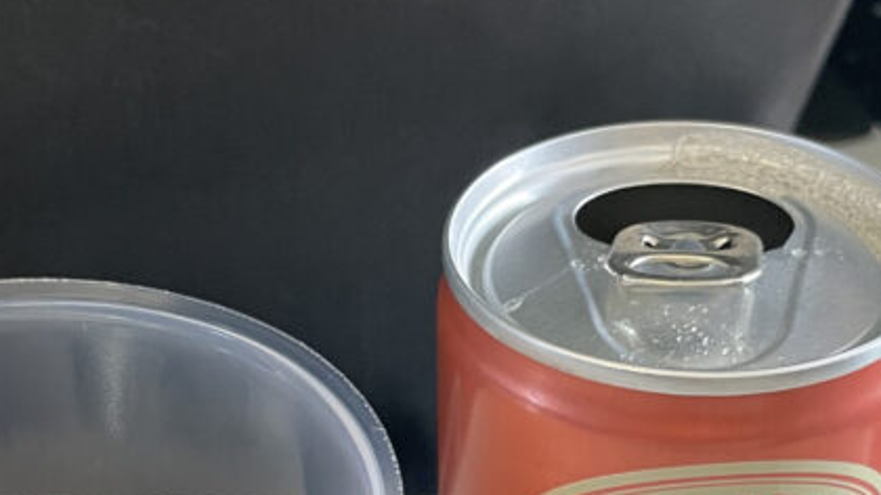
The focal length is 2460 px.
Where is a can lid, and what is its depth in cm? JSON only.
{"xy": [691, 256], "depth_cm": 26.3}
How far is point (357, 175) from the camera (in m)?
0.339
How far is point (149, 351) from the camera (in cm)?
28.9
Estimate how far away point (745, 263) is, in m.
0.262
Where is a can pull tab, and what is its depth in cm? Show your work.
Pixel: (684, 254)
Endpoints: (609, 252), (762, 254)
Apparent size = sqrt((762 - 609)^2 + (254 - 252)^2) = 153 px
Real size ≈ 1.6 cm
Distance = focal length * real size / apparent size = 2460 * 1.6 / 153 = 25.7 cm
